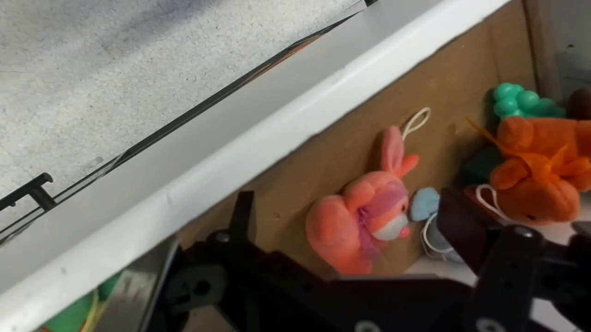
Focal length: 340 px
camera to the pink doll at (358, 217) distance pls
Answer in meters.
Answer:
roughly 0.177 m
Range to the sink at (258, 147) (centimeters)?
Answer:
roughly 9.9 cm
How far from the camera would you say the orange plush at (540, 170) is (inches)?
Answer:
roughly 6.8 in
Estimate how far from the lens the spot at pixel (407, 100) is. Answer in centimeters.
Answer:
roughly 19.2 cm
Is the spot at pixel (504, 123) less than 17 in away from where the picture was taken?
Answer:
yes
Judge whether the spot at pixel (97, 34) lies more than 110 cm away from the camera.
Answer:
no
